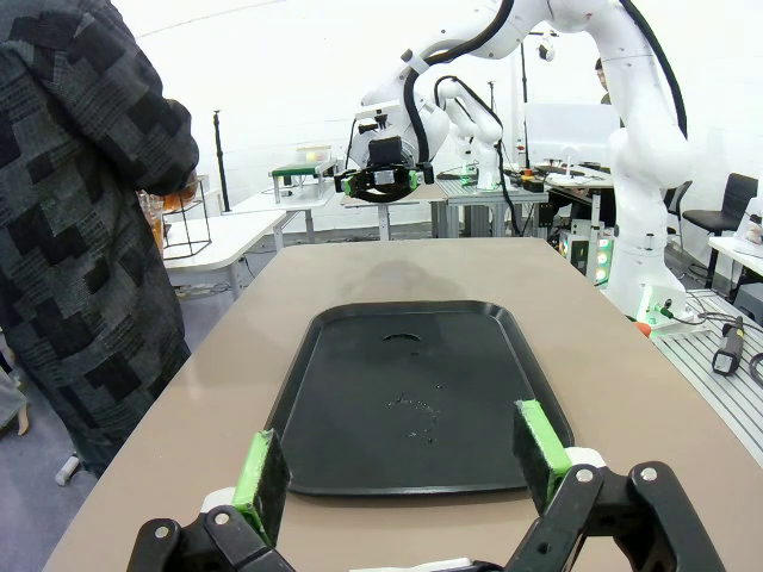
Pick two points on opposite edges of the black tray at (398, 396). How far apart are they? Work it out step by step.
Real size ≈ 26.7 cm
Opposite edges: (276, 403), (551, 392)
Apparent size = √((551 - 276)² + (403 - 392)²) = 275 px
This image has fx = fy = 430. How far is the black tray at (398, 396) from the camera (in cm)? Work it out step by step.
Depth = focal length × real size / apparent size = 430 × 26.7 / 275 = 41.7 cm
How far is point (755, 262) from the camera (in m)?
0.793
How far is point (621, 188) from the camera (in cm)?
74.1
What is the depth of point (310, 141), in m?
3.389
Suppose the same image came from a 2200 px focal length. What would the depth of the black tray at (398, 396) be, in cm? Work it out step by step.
Depth = focal length × real size / apparent size = 2200 × 26.7 / 275 = 213.6 cm
